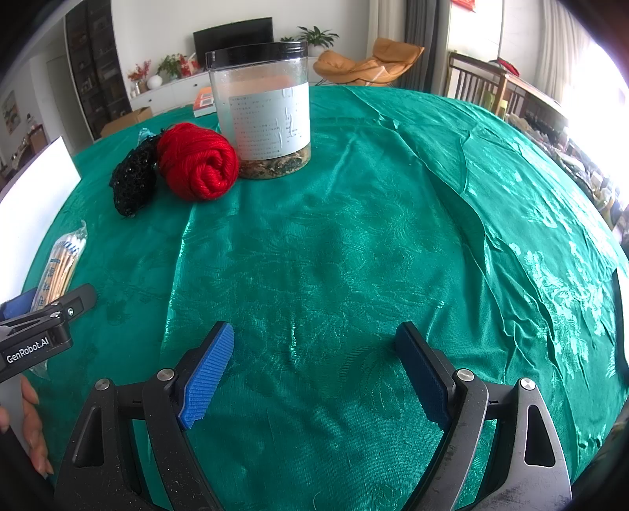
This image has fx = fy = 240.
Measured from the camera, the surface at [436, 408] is 6 cm away.
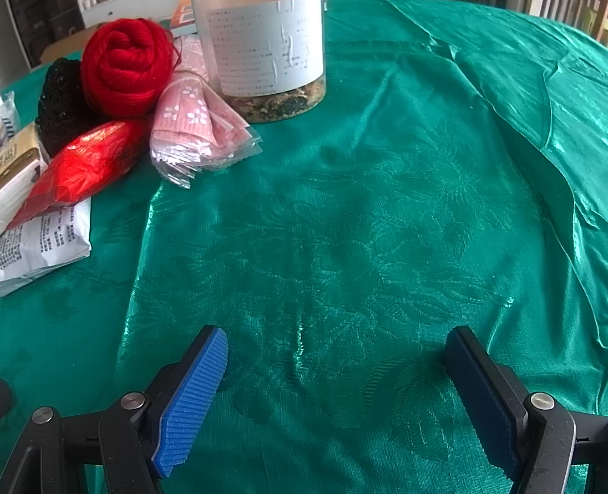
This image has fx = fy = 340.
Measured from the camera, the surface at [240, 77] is 18 cm away.
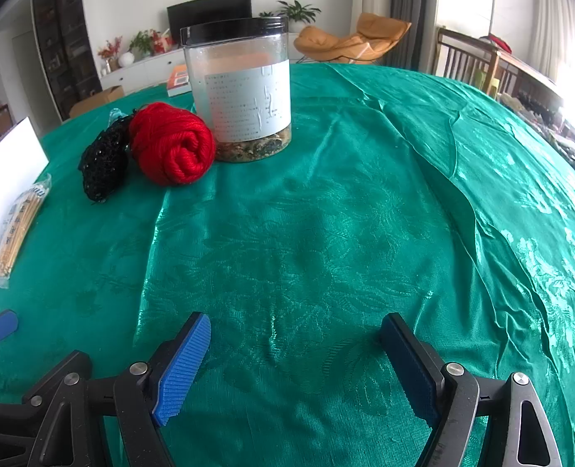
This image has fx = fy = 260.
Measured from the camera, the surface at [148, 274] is 14 cm away.
